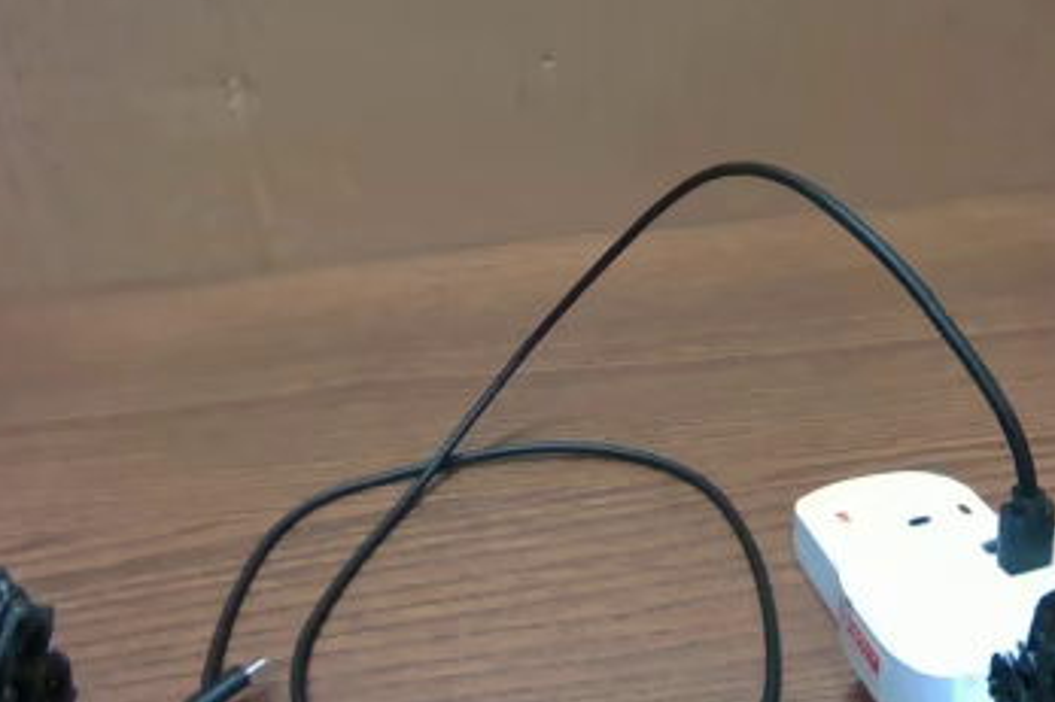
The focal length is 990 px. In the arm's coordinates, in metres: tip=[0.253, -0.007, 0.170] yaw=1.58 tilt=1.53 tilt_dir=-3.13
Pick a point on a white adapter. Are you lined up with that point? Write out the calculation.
White adapter: at (907, 569)
Spot straight below the gripper: below the picture
Offset right in the picture: about 0.084 m
Offset up in the picture: about 0.138 m
Picture right, in the arm's axes = (cos(yaw), sin(yaw)) = (cos(1.58), sin(1.58)) = (-0.009, 1.000)
Picture up, in the arm's axes = (-sin(yaw), cos(yaw)) = (-1.000, -0.009)
Move = offset right * picture right + offset up * picture up = 0.084 * (-0.009, 1.000) + 0.138 * (-1.000, -0.009) = (-0.139, 0.083) m
Target = tip + move = (0.253, -0.007) + (-0.139, 0.083) = (0.114, 0.076) m
Length of the move = sqrt((-0.139)^2 + 0.083^2) = 0.162 m
Lined up (within 0.02 m)? 0.162 >= 0.02, so no
